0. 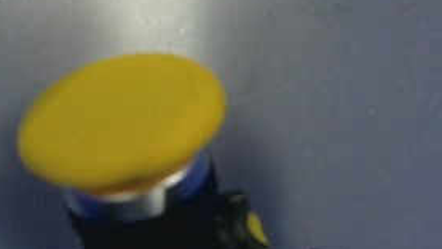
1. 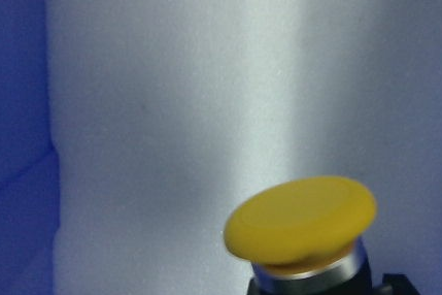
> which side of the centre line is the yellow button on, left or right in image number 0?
Left.
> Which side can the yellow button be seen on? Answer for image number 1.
Right.
